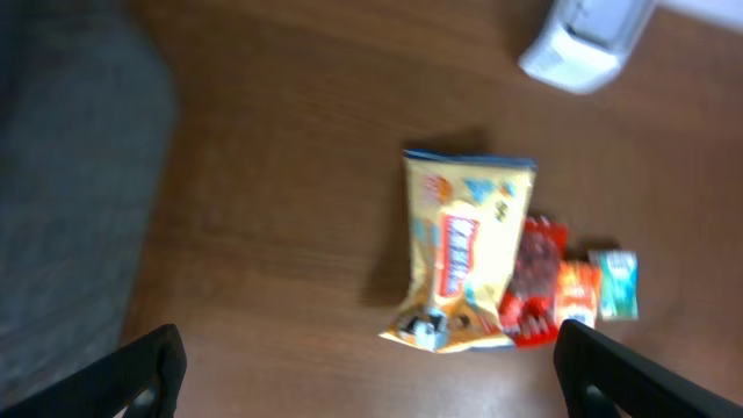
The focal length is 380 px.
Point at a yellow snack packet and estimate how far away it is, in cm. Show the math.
Location: (468, 191)
Edges: (445, 352), (471, 157)
Span in the image = √((471 − 445)² + (352 − 157)²) = 197 px
Physical span ≈ 21.1 cm
Depth = focal length × physical span ÷ span in the image = 380 × 21.1 ÷ 197 = 40.7 cm
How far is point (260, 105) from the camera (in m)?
0.41
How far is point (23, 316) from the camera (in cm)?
20.6
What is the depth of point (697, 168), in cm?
49.1
